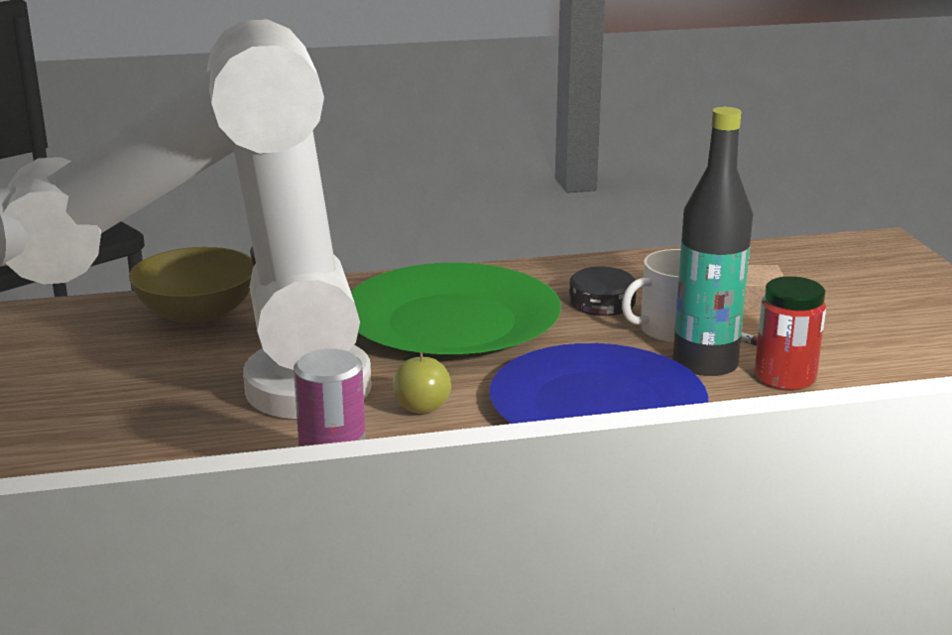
<question>The jar located at x=790, y=332 and the can located at x=329, y=397: distance?
A. 1.13 m B. 0.52 m C. 2.45 m</question>
<answer>B.</answer>
<question>From the camera's point of view, which is nearer: the can located at x=329, y=397 or the bowl located at x=192, y=280?
A. the bowl B. the can</question>
<answer>B.</answer>
<question>What's the distance to the jar located at x=790, y=332 from the camera position?
A. 2.51 m B. 1.40 m C. 0.79 m D. 0.44 m</question>
<answer>B.</answer>
<question>What's the camera's distance to pixel x=229, y=486?
A. 0.84 m B. 1.41 m</question>
<answer>A.</answer>
<question>Quick one: depth of the plate located at x=454, y=308?
A. 1.63 m B. 1.03 m C. 4.10 m D. 2.59 m</question>
<answer>A.</answer>
